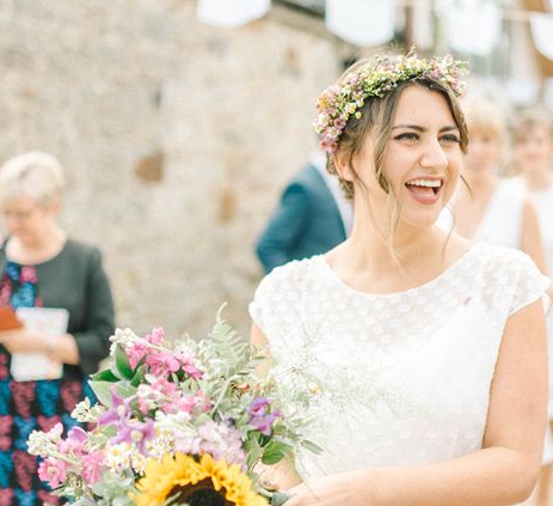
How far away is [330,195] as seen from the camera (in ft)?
14.3

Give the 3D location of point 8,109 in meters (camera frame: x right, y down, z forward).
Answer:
(-1.56, -0.84, 5.58)

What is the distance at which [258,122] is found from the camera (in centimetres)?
855

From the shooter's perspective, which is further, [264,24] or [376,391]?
[264,24]

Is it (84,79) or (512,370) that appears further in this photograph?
(84,79)

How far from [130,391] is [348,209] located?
280 cm

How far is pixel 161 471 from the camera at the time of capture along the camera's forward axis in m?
1.52

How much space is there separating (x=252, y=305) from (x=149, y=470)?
0.74m

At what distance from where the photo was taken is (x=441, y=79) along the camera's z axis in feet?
6.58

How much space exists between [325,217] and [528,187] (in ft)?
4.01

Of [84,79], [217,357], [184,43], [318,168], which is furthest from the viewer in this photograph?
[184,43]

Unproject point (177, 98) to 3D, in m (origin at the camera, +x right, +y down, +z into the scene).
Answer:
(-0.76, -1.17, 7.30)

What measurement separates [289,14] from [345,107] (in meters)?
6.96

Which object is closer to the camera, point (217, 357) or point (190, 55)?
point (217, 357)

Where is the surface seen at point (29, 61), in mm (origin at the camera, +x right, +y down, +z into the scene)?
(-1474, -1139, 5712)

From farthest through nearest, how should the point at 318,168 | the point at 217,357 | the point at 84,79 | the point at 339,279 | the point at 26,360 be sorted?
1. the point at 84,79
2. the point at 318,168
3. the point at 26,360
4. the point at 339,279
5. the point at 217,357

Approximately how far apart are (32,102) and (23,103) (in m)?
0.08

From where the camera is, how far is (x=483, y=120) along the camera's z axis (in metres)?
4.16

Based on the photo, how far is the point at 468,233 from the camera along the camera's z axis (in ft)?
13.5

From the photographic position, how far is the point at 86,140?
20.5 feet

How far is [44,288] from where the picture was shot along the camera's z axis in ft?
11.8

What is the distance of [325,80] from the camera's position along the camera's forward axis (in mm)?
9586

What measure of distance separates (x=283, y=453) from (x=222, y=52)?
653 cm
